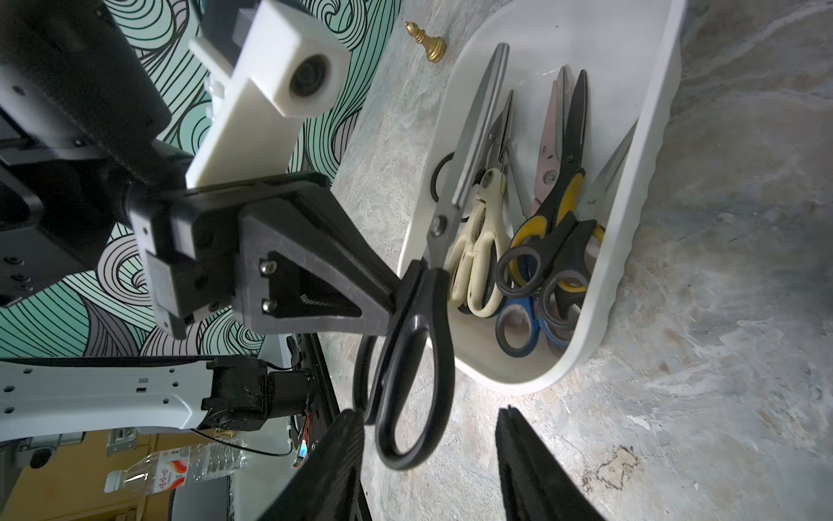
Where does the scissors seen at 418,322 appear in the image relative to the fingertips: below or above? above
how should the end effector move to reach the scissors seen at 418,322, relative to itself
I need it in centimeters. 0.3 centimeters left; 1.1 centimeters up; 3.5 centimeters forward
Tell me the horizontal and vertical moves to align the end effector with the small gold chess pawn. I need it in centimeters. 0.7 centimeters right; 15.0 centimeters up
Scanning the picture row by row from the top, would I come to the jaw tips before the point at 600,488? yes
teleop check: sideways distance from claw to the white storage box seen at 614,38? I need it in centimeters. 14.0 centimeters right
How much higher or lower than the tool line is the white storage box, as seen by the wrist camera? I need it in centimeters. 12.7 centimeters up
